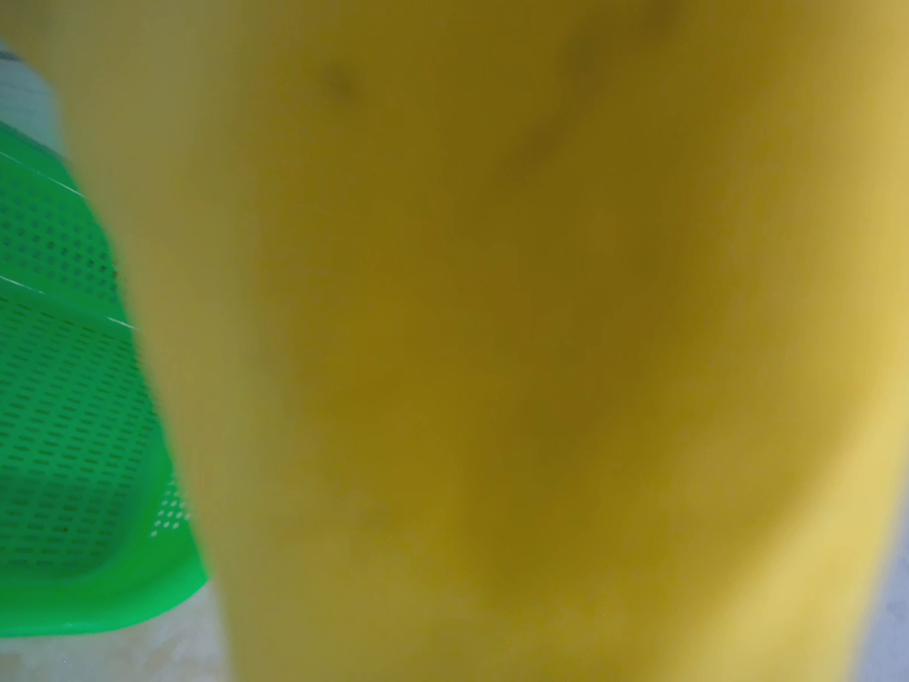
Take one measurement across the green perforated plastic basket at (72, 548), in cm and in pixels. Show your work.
Actual size ≈ 28.7 cm
Edges: (77, 191), (77, 632)
Apparent size = 632 - 191 = 441 px
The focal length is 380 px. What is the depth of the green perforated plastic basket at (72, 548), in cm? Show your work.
Depth = focal length · actual size / apparent size = 380 · 28.7 / 441 = 24.7 cm
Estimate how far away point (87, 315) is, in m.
0.316
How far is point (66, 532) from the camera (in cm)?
25.8
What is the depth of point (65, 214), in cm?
28.9
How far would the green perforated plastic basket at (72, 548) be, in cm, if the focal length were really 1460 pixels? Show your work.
Depth = focal length · actual size / apparent size = 1460 · 28.7 / 441 = 95.0 cm
